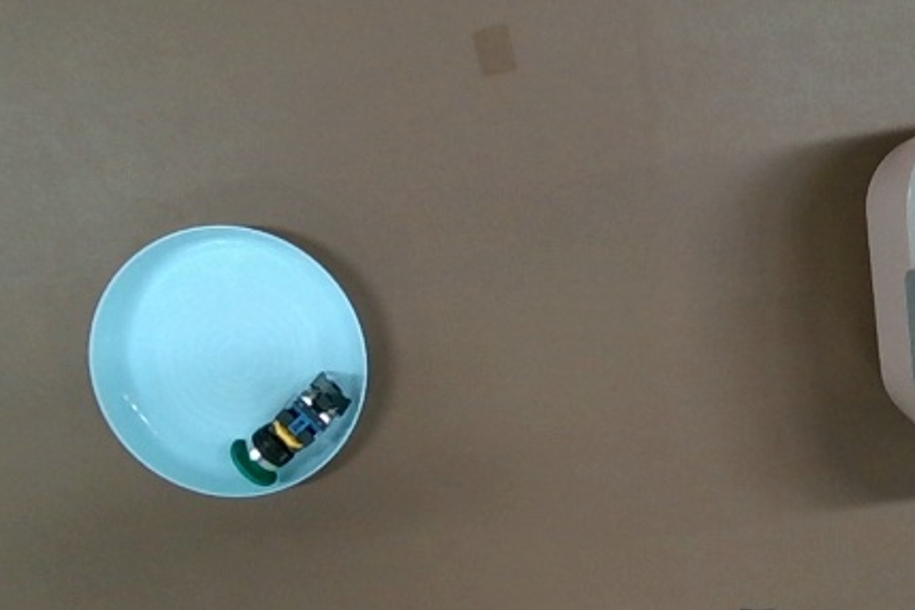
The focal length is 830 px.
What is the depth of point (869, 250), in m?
0.562
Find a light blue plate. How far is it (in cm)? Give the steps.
Pixel: (218, 323)
Endpoints: (90, 361), (365, 361)
Span in the image = 365 - 90 = 275 px
Physical span ≈ 18.4 cm
Distance = focal length × physical span / span in the image = 830 × 18.4 / 275 = 55.5 cm
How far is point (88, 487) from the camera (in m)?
0.581
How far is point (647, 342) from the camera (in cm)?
57.0
